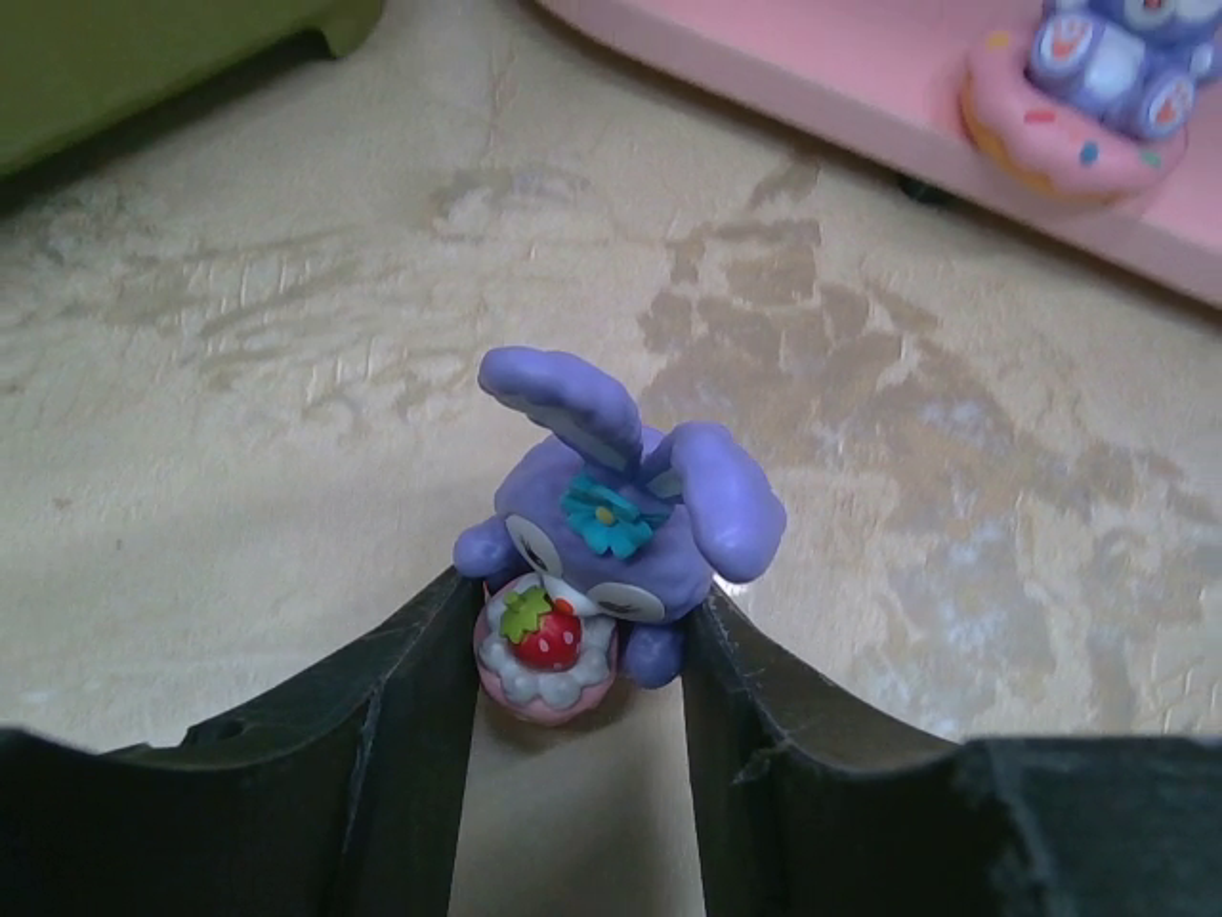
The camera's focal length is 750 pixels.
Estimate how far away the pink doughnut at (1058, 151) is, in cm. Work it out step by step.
Actual size ~ 5.6 cm
Edge pixels: (968, 63), (1148, 188)
Size in pixels = sqrt((1148 - 968)**2 + (188 - 63)**2) = 219 px
Distance = focal length * actual size / size in pixels = 750 * 5.6 / 219 = 19.2 cm
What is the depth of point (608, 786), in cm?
15.1
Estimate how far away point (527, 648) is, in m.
0.12
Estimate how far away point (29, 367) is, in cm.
16.6
